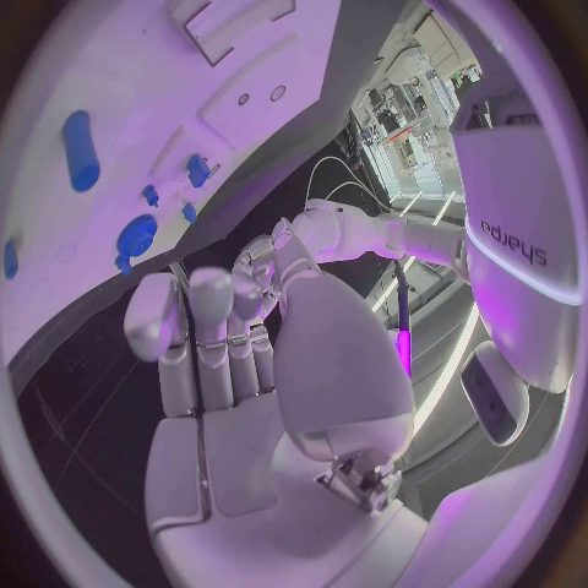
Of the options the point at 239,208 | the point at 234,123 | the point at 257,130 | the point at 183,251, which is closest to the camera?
the point at 234,123

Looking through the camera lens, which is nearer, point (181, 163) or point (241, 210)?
point (181, 163)

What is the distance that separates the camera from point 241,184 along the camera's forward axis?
1.160ft

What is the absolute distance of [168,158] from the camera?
11.7 cm

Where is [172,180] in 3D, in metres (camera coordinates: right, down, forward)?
(-0.143, -0.111, 0.154)

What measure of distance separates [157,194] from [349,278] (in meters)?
1.382

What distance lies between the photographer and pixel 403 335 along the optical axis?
0.553 metres

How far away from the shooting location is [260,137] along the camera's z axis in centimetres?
22.1

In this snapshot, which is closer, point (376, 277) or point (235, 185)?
point (235, 185)

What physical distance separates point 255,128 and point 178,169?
0.116 meters

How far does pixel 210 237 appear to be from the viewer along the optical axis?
0.529 meters

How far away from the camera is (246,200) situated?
0.506 meters

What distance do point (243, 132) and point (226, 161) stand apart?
1.89 inches

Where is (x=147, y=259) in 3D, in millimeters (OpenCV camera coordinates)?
(-271, -54, 246)

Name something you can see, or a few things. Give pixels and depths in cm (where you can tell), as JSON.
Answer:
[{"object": "blue cylinder", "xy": [79, 150]}, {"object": "board", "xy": [221, 136], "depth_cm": 15.3}]

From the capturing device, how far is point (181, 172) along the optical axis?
14.9 cm

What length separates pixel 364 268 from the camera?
54.37 inches

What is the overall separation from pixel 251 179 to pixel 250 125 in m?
0.212
